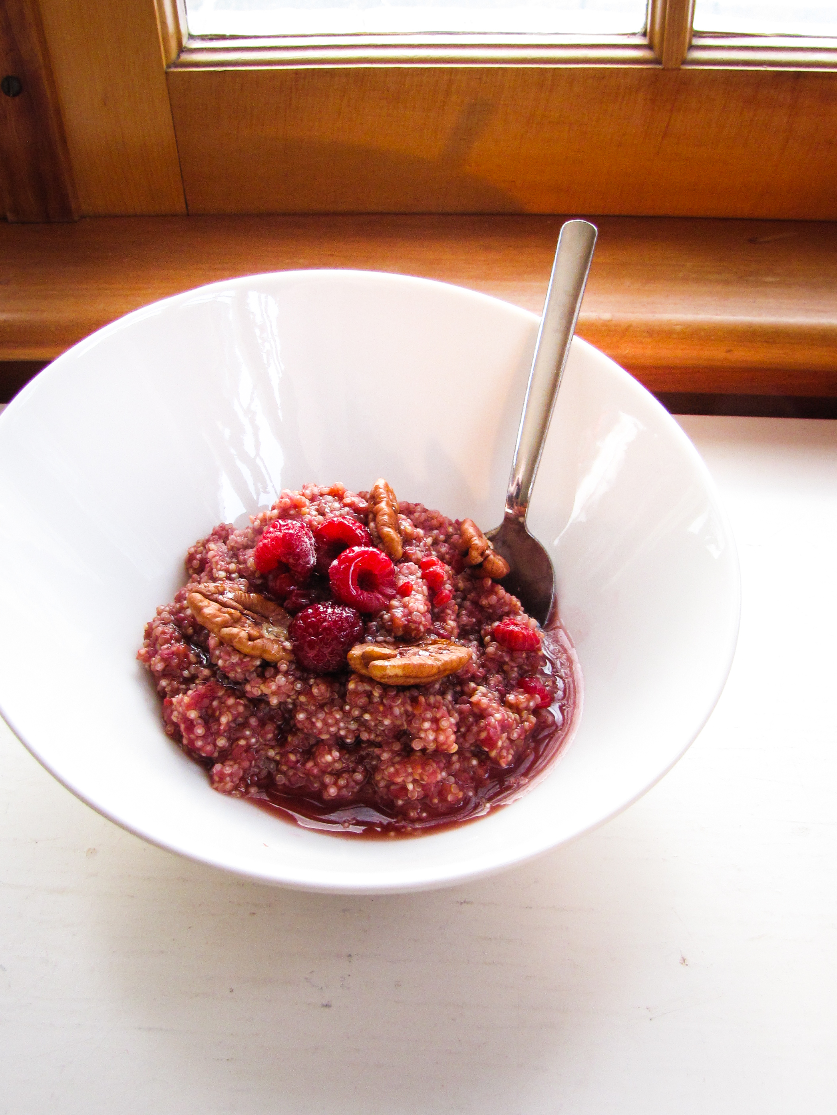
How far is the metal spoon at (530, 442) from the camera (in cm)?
29.5
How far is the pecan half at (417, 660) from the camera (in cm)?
23.8
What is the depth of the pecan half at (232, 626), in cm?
25.1
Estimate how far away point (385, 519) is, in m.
0.275
